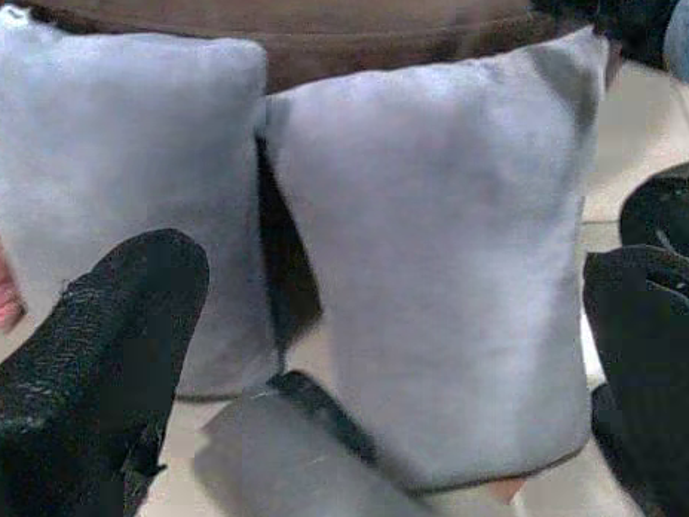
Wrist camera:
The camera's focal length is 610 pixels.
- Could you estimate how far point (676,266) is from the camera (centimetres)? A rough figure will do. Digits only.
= 8
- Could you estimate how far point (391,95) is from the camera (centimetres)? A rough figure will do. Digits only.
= 41
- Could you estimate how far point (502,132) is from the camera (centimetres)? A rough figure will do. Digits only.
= 41
